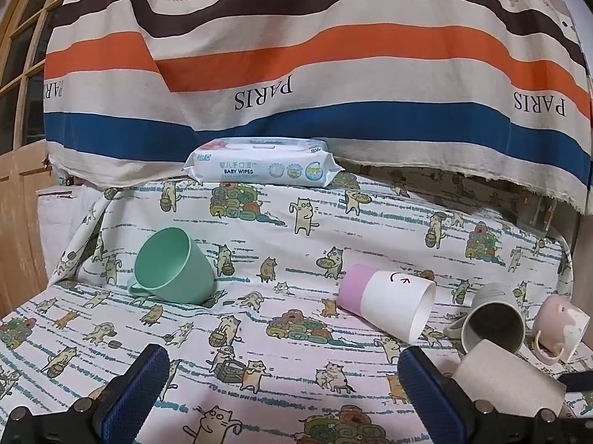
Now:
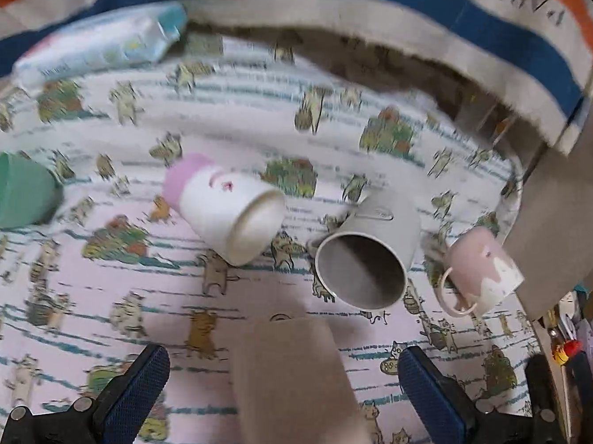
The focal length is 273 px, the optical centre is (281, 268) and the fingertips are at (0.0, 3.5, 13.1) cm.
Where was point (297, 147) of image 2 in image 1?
[425, 261]
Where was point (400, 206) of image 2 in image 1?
[503, 289]
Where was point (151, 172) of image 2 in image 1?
[310, 280]
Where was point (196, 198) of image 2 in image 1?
[379, 290]
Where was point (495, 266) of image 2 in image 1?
[570, 315]
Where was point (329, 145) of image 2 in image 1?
[446, 257]
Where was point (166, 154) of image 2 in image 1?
[329, 265]
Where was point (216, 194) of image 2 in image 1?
[396, 287]
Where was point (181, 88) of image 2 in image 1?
[349, 211]
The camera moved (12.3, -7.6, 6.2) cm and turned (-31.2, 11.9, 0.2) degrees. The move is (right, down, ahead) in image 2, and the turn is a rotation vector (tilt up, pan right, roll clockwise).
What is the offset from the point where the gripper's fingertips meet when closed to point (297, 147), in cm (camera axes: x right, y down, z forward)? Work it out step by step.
In image 1: (425, 261)
Lens distortion: too large to triangulate
Depth ~ 28.6 cm
Right of the camera ~ 1.8 cm
Down from the camera ~ -13.6 cm
Offset = (right, down, depth) - fingertips = (1.8, -13.6, 28.6) - (0.0, 3.5, 13.1) = (1.8, -17.1, 15.5) cm
If I closed now, would that point be between the fingertips? no
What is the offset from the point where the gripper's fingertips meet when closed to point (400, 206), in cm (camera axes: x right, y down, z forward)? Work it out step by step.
In image 1: (503, 289)
Lens distortion: too large to triangulate
Depth ~ 24.4 cm
Right of the camera ~ 11.7 cm
Down from the camera ~ -6.1 cm
Offset = (right, down, depth) - fingertips = (11.7, -6.1, 24.4) - (0.0, 3.5, 13.1) = (11.7, -9.6, 11.3) cm
If I closed now, would that point be between the fingertips? no
